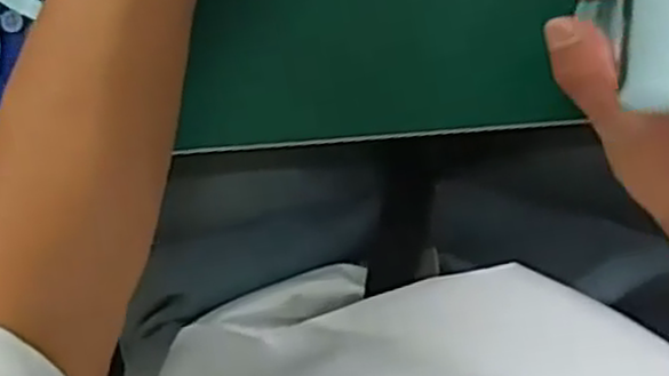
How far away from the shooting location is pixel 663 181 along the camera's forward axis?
351 mm

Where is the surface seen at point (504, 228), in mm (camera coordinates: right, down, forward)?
(89, 22, 473)

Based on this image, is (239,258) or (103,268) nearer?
(103,268)

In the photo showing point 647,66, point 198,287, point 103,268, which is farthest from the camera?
point 198,287

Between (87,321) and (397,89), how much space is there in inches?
7.46

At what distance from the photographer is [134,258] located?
1.008 feet

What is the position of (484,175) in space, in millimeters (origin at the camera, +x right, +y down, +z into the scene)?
(80, -7, 483)

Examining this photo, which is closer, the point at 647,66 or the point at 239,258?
the point at 647,66

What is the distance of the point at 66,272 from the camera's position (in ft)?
0.930

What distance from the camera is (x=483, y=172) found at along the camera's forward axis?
48.3cm

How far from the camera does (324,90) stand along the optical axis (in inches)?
16.12

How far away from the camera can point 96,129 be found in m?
0.276

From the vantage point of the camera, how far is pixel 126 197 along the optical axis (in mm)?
293

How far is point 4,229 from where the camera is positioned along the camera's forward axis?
0.271 meters

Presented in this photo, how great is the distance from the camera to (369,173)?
48.8cm

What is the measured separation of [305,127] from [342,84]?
0.088ft

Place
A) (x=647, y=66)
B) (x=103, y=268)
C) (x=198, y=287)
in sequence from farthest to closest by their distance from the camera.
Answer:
(x=198, y=287), (x=103, y=268), (x=647, y=66)

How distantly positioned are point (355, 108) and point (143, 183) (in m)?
0.140

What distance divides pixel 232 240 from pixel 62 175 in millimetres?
219

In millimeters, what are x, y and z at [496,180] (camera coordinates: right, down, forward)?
(86, -4, 481)

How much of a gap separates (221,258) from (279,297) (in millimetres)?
61

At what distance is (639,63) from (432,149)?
21.9cm
